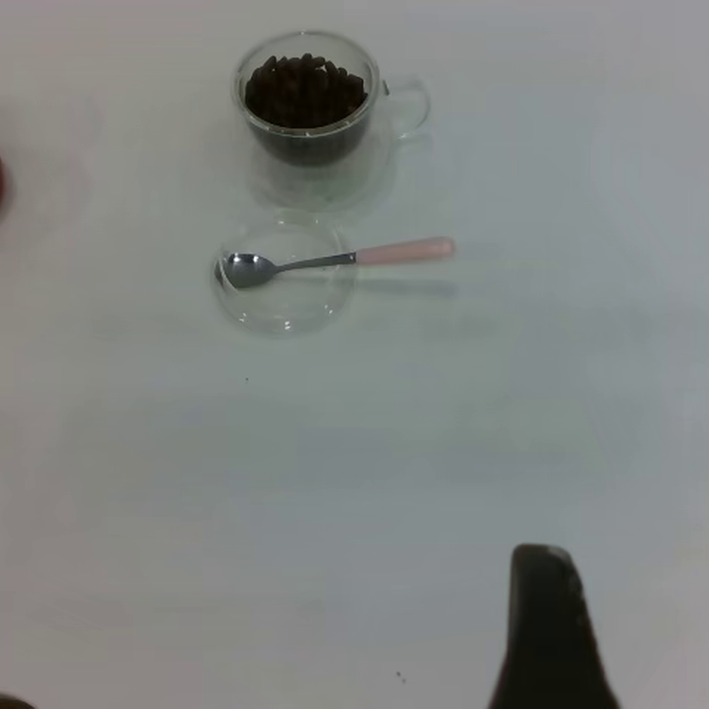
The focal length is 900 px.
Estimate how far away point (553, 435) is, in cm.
50.0
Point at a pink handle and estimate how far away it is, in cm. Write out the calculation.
Position in the image: (439, 247)
Edges: (356, 258), (454, 245)
Size in pixels = sqrt((454 - 356)^2 + (258 - 245)^2) = 99 px
Physical size ≈ 6.1 cm
Distance from the camera = focal length * physical size / size in pixels = 900 * 6.1 / 99 = 55.5 cm
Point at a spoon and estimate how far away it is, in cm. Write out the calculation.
Position in the image: (245, 269)
Edges: (224, 272), (451, 255)
Size in pixels = sqrt((451 - 224)^2 + (272 - 255)^2) = 228 px
Physical size ≈ 13.9 cm
Distance from the camera = focal length * physical size / size in pixels = 900 * 13.9 / 228 = 54.9 cm
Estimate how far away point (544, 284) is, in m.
0.55
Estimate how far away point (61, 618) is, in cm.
45.4
